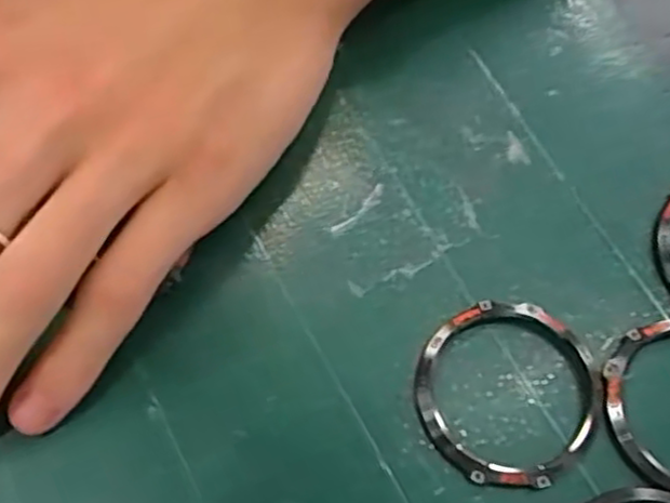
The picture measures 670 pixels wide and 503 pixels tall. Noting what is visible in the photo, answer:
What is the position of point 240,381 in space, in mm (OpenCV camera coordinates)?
(-25, 34, 195)

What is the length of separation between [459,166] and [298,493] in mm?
103

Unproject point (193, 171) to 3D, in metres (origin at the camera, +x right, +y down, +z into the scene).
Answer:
(-0.035, -0.019, 0.187)

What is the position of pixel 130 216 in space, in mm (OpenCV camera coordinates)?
(-49, -8, 181)

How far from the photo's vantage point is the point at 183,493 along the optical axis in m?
0.184

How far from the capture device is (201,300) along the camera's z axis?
7.92 inches

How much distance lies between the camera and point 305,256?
21.1 cm

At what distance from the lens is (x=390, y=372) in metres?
0.197

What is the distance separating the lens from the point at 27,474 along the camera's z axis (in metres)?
0.184

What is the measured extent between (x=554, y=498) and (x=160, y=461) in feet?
0.325

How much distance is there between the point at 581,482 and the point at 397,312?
63 millimetres

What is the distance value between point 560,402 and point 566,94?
0.097m

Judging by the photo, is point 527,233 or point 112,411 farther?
point 527,233

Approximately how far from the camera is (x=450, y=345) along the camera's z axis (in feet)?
0.657

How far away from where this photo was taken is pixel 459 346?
200mm

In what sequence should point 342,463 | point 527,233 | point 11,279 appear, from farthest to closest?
point 527,233 → point 342,463 → point 11,279

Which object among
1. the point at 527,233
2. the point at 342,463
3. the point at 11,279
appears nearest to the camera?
the point at 11,279

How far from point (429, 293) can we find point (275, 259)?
43mm

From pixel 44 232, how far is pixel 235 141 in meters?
0.051

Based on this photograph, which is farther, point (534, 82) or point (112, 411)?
point (534, 82)

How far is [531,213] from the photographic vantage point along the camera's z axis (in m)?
0.219

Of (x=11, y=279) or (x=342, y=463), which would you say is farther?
(x=342, y=463)

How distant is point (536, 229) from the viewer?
8.56 inches
